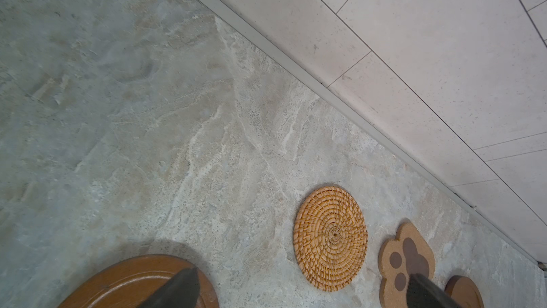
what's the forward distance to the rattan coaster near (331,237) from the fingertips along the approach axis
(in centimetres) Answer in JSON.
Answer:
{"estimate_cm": 13.3}
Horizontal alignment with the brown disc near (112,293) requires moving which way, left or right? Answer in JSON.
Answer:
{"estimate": "left"}
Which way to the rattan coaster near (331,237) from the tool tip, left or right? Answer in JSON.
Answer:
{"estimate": "right"}
